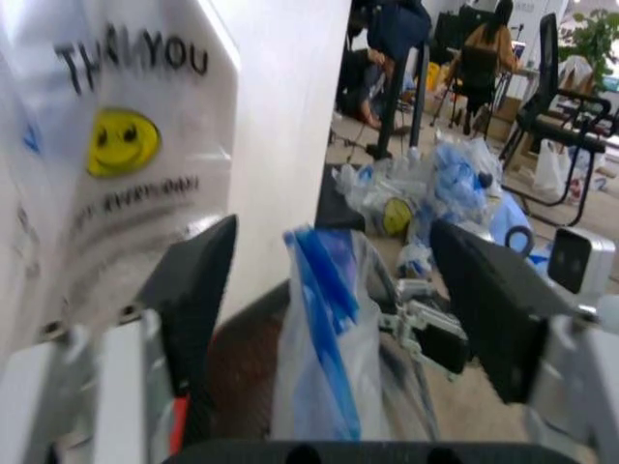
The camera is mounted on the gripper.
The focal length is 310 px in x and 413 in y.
Would you say point (x=395, y=166) is behind point (x=418, y=329), depth-wise, from the camera's view? Write 1 for yes and 0 for no. -> 1
Find the distance between point (x=456, y=151) and the camera. Roughly is fine. -> Around 108 centimeters.
Which sits closer to the camera, point (x=111, y=72) or point (x=159, y=200), in this frame? -> Point (x=111, y=72).
How much farther into the scene does point (x=389, y=29) lie than point (x=107, y=145)? Roughly is fine. -> Around 66 centimeters.
dist point (x=418, y=329) to point (x=111, y=72)? Roughly is fine. -> Around 39 centimeters.
Using depth, how far is point (x=395, y=166) from point (x=456, y=151)? Roughly is fine. -> Around 23 centimeters.
